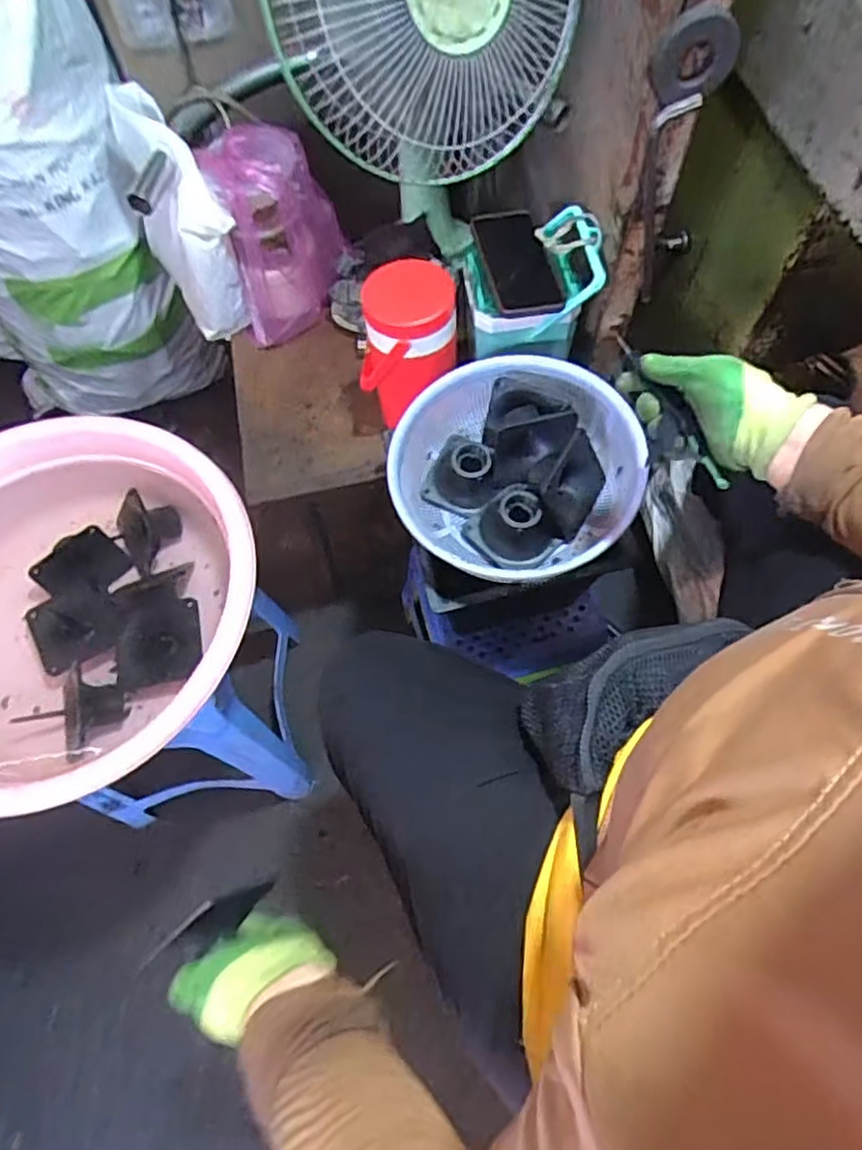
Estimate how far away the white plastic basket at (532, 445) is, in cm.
71.8
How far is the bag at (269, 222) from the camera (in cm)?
90.7
